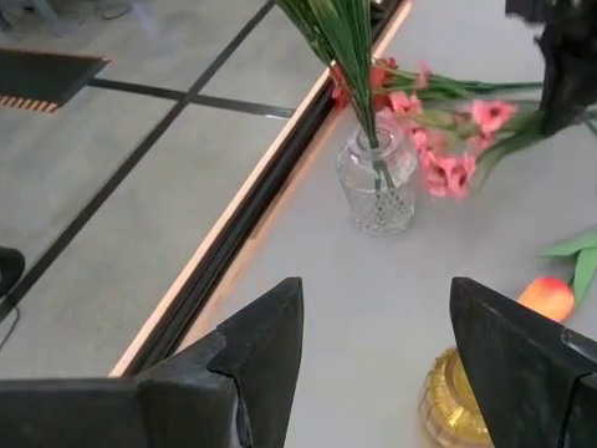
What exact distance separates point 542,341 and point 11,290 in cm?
208.4

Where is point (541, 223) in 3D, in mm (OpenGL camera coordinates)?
(226, 1, -353)

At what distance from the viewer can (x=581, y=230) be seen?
1.112 feet

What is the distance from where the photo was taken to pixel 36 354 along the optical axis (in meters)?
1.541

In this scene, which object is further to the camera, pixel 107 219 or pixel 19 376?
pixel 107 219

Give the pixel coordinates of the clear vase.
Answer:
(376, 184)

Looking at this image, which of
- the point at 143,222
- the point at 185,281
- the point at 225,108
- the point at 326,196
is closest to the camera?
the point at 185,281

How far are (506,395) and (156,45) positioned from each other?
306.9 cm

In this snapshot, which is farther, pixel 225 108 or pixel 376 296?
pixel 225 108

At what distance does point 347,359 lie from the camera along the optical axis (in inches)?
12.90

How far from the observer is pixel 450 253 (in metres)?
0.359

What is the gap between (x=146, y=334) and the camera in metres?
0.377

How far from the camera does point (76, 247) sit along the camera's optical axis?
1.799 metres

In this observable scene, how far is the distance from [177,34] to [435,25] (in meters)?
2.595

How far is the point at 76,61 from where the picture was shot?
2825 millimetres

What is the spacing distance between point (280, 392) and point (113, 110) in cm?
259.5

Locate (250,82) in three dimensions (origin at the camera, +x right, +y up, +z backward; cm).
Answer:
(-25.3, 76.6, -222.7)

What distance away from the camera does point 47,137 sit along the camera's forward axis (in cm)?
235.2
